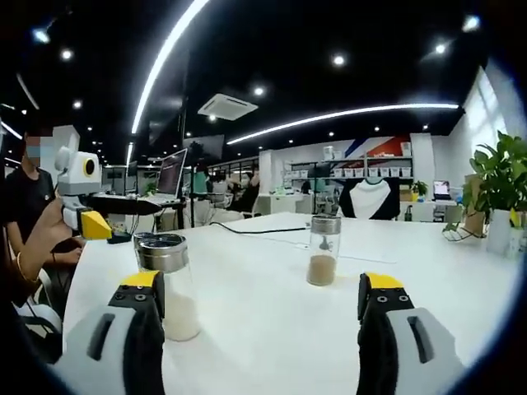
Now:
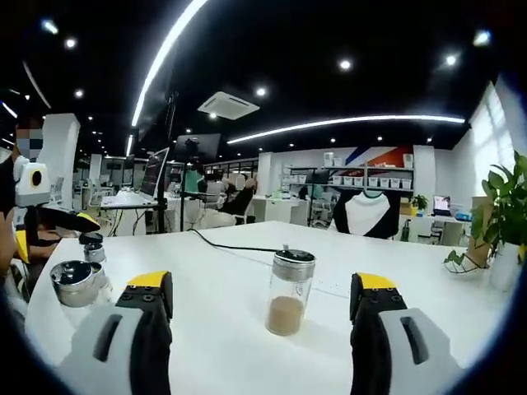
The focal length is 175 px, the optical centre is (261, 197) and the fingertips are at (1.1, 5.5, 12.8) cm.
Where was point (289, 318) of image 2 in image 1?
[326, 270]
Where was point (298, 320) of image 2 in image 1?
[333, 273]
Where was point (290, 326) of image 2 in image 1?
[327, 277]
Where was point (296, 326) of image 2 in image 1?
[331, 278]
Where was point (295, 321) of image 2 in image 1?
[330, 273]
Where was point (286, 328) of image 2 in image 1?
[324, 279]
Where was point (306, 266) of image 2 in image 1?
[336, 222]
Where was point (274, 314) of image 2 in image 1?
[314, 267]
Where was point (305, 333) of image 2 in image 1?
[339, 284]
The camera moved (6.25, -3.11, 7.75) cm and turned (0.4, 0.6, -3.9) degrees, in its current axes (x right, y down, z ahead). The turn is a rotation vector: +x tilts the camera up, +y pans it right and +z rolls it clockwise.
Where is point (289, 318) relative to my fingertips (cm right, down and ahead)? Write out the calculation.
In image 1: (326, 270)
Lens distortion: too large to triangulate
Depth ≈ 18.9 cm
Right of the camera ≈ 3.7 cm
Down from the camera ≈ 16.0 cm
From the fingertips = (right, down, depth) - fingertips = (3.7, 16.0, 18.9) - (1.1, 5.5, 12.8) = (2.6, 10.5, 6.1) cm
If I closed now, would that point be between the fingertips? no
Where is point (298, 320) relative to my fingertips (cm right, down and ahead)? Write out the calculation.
In image 1: (333, 273)
Lens distortion: too large to triangulate
Depth ≈ 19.3 cm
Right of the camera ≈ 5.1 cm
Down from the camera ≈ 17.0 cm
From the fingertips = (right, down, depth) - fingertips = (5.1, 17.0, 19.3) - (1.1, 5.5, 12.8) = (4.0, 11.5, 6.5) cm
If I closed now, would that point be between the fingertips? no
